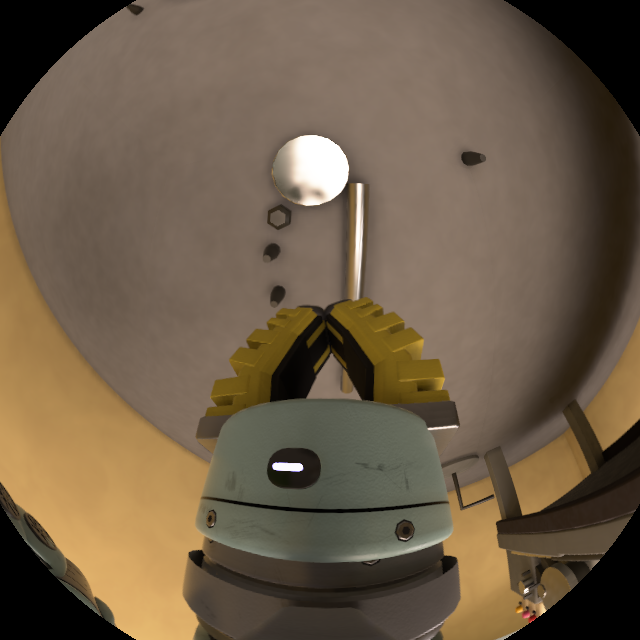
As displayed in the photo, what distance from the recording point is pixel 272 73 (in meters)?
0.194

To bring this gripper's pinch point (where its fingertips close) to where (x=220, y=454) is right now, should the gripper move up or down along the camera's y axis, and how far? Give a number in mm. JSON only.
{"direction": "down", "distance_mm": 22}

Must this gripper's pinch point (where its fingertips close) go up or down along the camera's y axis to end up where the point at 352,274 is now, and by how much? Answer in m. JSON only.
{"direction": "up", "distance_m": 0.087}

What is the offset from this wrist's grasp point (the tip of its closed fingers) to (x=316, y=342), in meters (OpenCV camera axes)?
(-0.006, 0.002, -0.009)

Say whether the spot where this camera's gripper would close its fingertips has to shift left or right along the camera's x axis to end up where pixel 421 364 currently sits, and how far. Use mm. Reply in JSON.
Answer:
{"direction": "right", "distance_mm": 29}

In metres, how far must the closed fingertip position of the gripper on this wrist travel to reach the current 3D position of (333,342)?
0.005

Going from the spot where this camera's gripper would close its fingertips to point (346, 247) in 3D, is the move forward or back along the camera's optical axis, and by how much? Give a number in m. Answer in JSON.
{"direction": "forward", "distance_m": 0.244}

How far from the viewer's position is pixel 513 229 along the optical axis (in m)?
0.321

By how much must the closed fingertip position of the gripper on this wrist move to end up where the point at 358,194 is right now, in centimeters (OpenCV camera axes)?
(5.3, -19.7, 17.6)

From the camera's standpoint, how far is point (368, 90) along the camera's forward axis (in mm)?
213

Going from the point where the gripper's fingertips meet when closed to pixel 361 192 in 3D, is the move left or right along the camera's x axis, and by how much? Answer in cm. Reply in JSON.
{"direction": "right", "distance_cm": 5.8}

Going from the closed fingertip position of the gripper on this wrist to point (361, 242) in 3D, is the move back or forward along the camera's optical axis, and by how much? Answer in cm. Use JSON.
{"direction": "forward", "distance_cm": 22.0}

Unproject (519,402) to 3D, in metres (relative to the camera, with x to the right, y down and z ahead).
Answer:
(0.962, 0.398, 0.712)

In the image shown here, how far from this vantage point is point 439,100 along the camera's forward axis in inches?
8.04

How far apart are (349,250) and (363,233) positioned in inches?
1.48

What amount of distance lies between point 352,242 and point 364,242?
0.065 feet

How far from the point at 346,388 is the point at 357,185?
1.487 feet

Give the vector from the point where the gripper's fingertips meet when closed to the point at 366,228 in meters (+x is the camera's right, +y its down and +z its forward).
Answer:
(0.070, -0.155, 0.211)

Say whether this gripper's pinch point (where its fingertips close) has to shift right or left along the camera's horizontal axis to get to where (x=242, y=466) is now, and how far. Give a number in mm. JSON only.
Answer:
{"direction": "left", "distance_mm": 19}

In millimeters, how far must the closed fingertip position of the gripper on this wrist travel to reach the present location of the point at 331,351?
12
